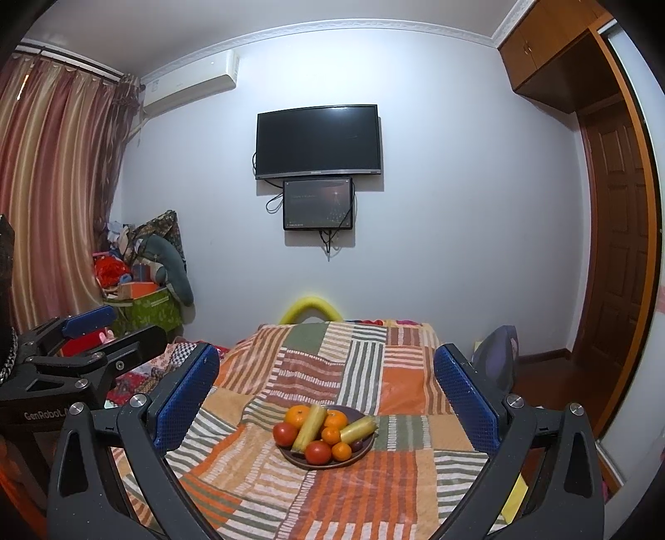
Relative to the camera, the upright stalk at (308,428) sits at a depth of 41 cm.
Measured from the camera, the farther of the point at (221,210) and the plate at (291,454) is the point at (221,210).
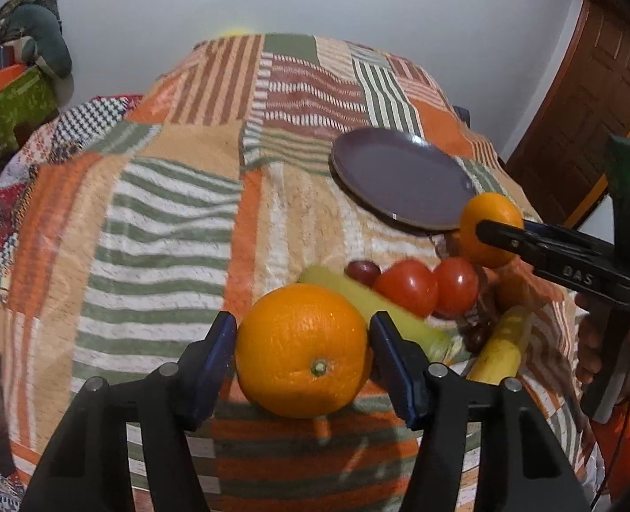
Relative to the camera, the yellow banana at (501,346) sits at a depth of 15 cm.
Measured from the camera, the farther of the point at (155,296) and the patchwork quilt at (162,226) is the patchwork quilt at (162,226).
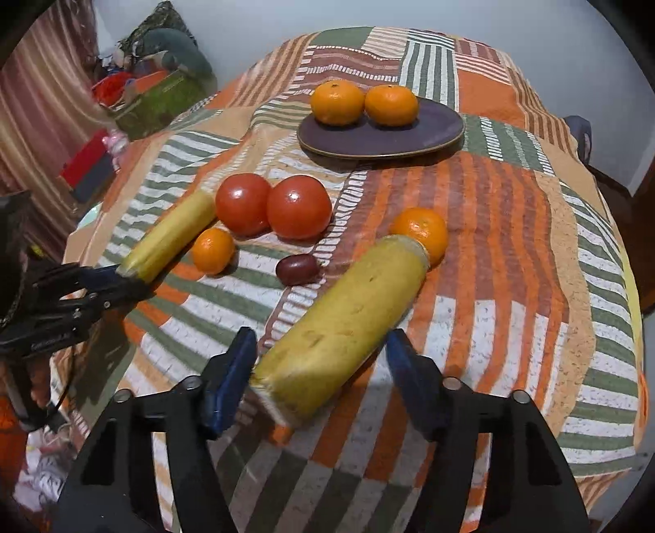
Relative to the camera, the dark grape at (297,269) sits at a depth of 15 cm.
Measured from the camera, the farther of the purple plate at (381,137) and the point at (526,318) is the purple plate at (381,137).
